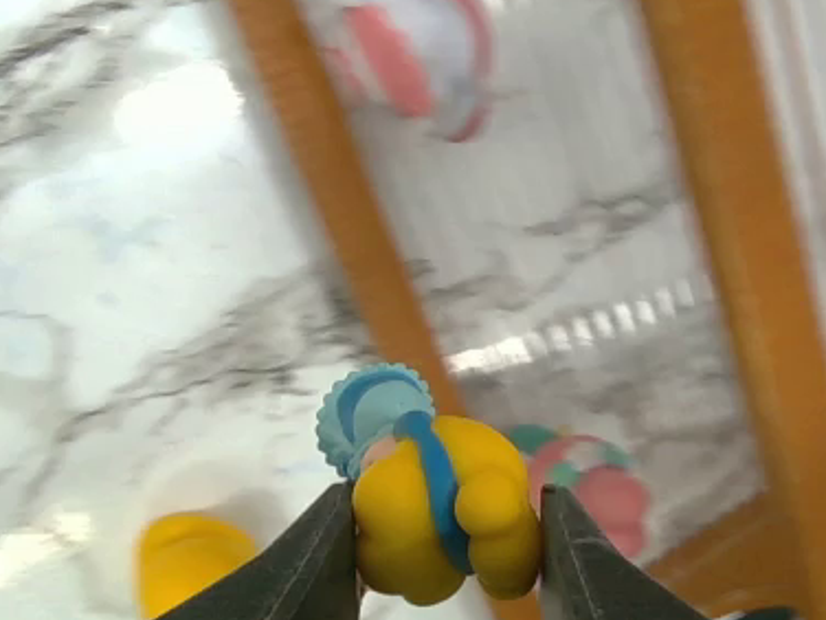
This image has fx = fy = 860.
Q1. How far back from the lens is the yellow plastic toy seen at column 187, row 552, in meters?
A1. 0.260 m

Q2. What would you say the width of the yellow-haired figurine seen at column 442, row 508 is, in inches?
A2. 1.1 in

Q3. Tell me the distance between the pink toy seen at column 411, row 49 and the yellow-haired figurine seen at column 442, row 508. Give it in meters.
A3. 0.138 m

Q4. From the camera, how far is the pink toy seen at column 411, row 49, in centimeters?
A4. 21.9 cm

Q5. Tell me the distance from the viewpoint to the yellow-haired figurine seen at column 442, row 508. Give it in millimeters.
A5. 131 mm

